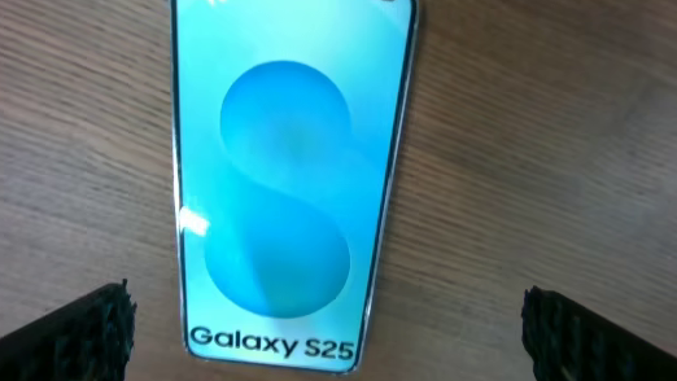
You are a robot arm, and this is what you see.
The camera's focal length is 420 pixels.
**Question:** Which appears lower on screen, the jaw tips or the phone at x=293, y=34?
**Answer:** The jaw tips

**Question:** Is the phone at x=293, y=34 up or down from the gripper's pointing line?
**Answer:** Up

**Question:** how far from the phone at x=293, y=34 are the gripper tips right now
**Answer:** About 7.5 cm

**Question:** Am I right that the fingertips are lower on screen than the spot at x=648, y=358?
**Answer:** No

